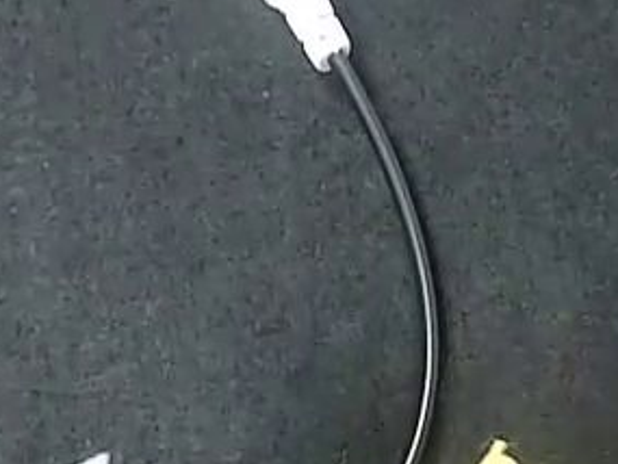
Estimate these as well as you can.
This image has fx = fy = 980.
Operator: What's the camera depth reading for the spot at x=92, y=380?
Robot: around 17.4 cm
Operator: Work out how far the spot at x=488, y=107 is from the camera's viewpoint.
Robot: around 19.5 cm
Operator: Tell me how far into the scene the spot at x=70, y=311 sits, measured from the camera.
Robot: around 17.9 cm
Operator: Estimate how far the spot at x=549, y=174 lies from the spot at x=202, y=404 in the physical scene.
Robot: around 7.6 cm
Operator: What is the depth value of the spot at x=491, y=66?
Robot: around 19.8 cm
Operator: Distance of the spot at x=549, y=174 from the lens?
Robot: around 19.0 cm
